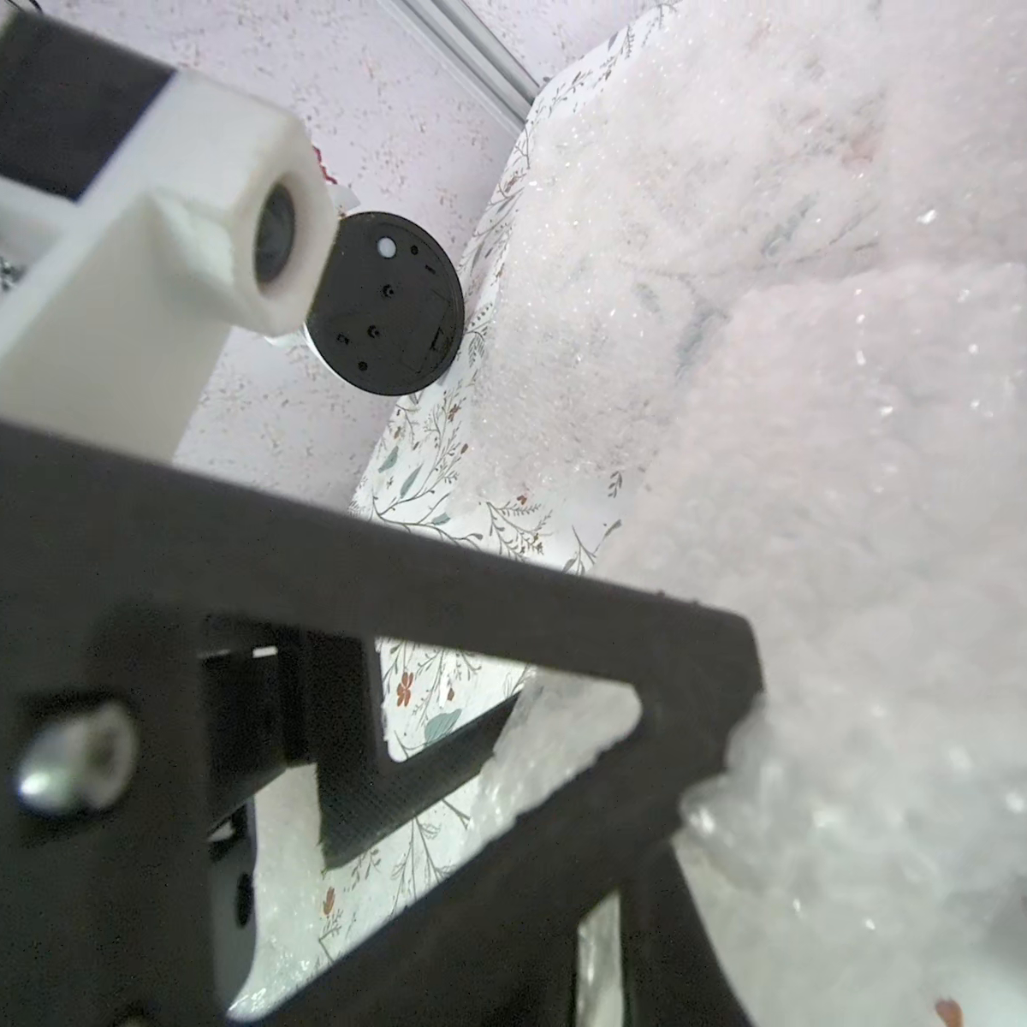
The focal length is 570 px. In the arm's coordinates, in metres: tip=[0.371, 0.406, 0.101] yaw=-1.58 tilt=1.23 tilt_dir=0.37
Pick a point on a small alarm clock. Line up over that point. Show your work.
Small alarm clock: at (384, 302)
Spot straight below the gripper: (838, 866)
Error right in the picture ≈ -0.221 m
Error up in the picture ≈ 0.330 m
Picture right, in the arm's axes = (cos(yaw), sin(yaw)) = (cos(-1.58), sin(-1.58)) = (-0.009, -1.000)
Picture up, in the arm's axes = (-sin(yaw), cos(yaw)) = (1.000, -0.009)
Move = error right * picture right + error up * picture up = -0.221 * (-0.009, -1.000) + 0.330 * (1.000, -0.009) = (0.332, 0.218) m
Goal = tip + move = (0.371, 0.406) + (0.332, 0.218) = (0.703, 0.624) m
Distance to move = sqrt(0.332^2 + 0.218^2) = 0.397 m
Already lined up (within 0.02 m)? 0.397 >= 0.02, so no
